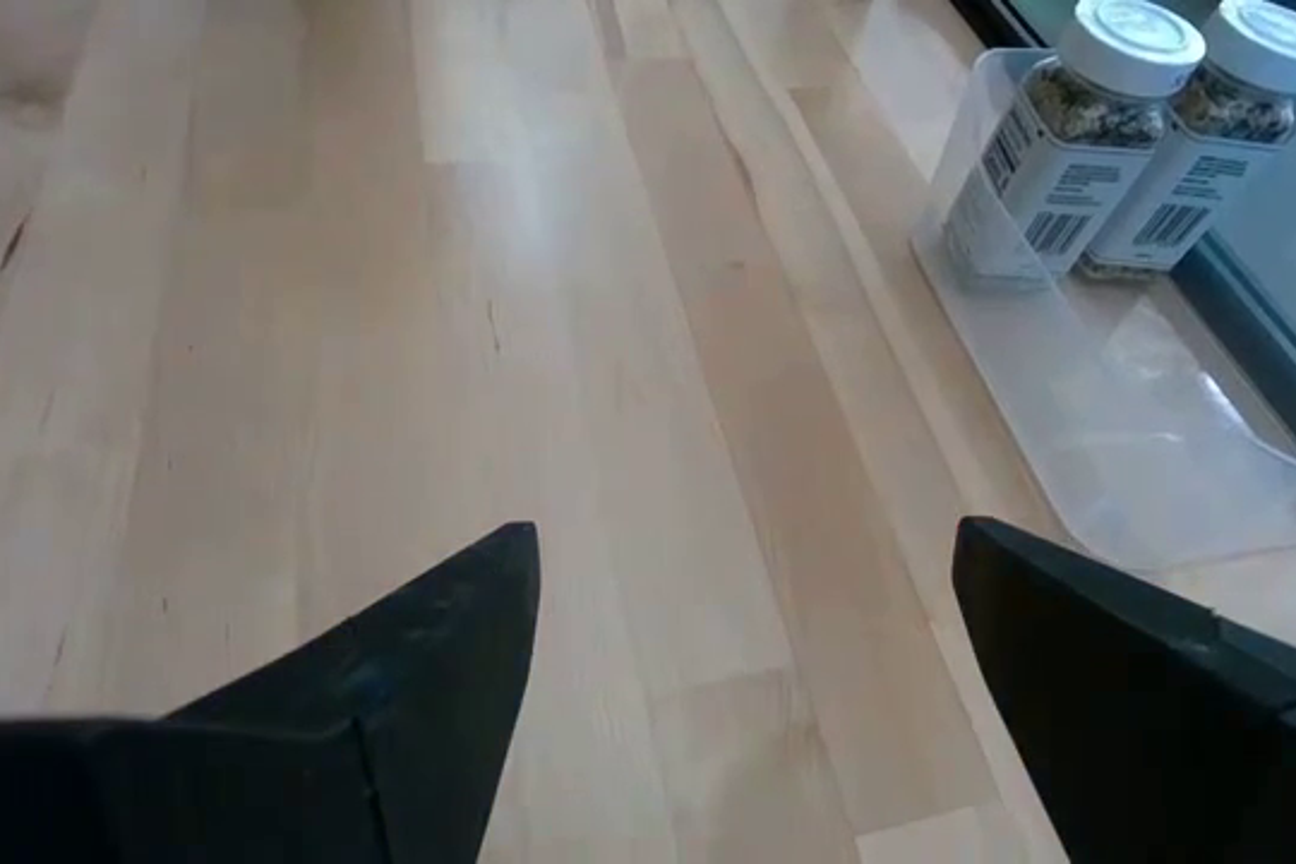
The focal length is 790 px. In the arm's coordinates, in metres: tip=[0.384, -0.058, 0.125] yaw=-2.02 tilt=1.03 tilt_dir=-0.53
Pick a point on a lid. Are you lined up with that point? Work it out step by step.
Lid: pixel (1134, 46)
Where the gripper would land if lowered vertically: (636, 796)
Offset right in the image ≈ 0.143 m
Offset up in the image ≈ 0.203 m
Image right, in the arm's axes = (cos(yaw), sin(yaw)) = (cos(-2.02), sin(-2.02)) = (-0.434, -0.901)
Image up, in the arm's axes = (-sin(yaw), cos(yaw)) = (0.901, -0.434)
Move = offset right · image right + offset up · image up = 0.143 · (-0.434, -0.901) + 0.203 · (0.901, -0.434) = (0.121, -0.217) m
New position = tip + move = (0.384, -0.058) + (0.121, -0.217) = (0.505, -0.275) m
Distance to move = √(0.121² + (-0.217)²) = 0.248 m
Lined up (within 0.02 m)? 0.248 ≥ 0.02, so no
